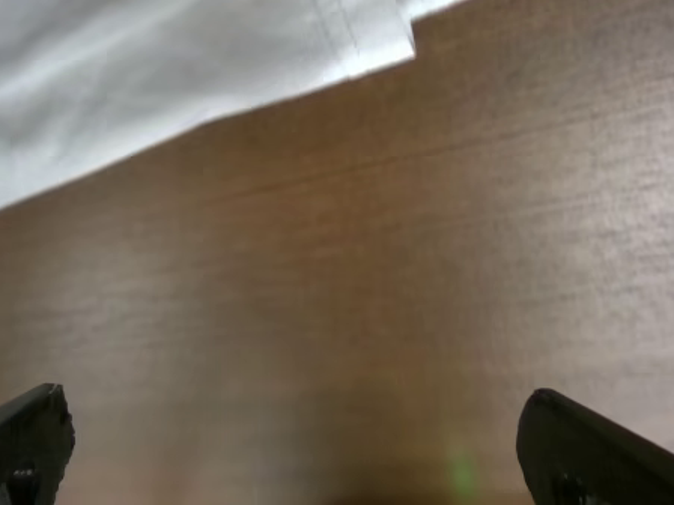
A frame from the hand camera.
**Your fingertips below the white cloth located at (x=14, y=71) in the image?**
Yes.

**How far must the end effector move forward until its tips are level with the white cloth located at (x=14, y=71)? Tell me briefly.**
About 10.4 centimeters.

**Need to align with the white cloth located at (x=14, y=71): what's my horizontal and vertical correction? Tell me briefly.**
The move is 9.8 centimeters left and 5.2 centimeters up.

